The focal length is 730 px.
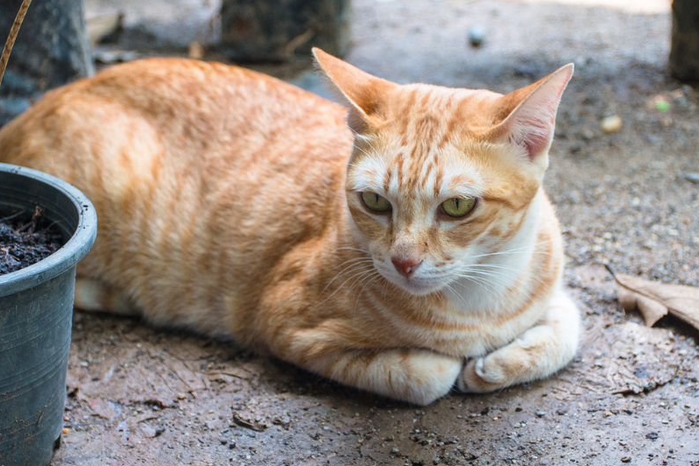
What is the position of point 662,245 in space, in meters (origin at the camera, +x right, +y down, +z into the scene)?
(1.39, 0.06, 3.21)

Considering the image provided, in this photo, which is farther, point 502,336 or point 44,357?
point 502,336

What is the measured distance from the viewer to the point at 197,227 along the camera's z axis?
2.88 m

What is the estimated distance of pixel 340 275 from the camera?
2.42m

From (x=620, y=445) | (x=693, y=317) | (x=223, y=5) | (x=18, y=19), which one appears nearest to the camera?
(x=18, y=19)

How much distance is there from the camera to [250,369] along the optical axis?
271 cm

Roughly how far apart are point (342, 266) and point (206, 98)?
1031mm

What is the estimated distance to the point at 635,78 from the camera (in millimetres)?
4844

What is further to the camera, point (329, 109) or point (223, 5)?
point (223, 5)

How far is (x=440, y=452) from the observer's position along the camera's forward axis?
223 cm

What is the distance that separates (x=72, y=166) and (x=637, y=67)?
12.7 feet

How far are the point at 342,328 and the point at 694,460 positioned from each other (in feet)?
3.70

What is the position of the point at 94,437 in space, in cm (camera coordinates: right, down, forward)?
(-81, 65, 234)

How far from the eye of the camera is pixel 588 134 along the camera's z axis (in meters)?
4.20

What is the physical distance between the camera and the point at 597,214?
3490 mm

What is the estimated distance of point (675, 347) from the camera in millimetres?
2617

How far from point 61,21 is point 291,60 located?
5.68ft

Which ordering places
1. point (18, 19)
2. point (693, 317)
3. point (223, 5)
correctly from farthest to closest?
point (223, 5) > point (693, 317) > point (18, 19)

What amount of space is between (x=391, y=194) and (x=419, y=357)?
2.03 ft

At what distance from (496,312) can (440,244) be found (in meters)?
0.50

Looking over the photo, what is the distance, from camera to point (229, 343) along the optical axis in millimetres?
2898

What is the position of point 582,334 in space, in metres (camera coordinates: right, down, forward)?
(0.88, 0.38, 2.73)

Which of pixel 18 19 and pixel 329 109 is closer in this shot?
pixel 18 19
